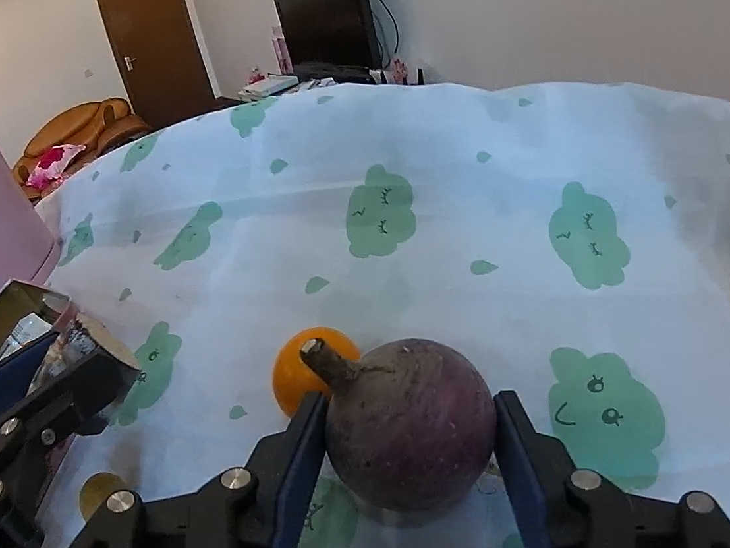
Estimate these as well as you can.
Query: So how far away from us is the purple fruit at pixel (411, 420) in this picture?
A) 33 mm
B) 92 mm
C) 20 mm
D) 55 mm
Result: B) 92 mm
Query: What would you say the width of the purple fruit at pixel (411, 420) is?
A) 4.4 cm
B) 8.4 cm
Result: A) 4.4 cm
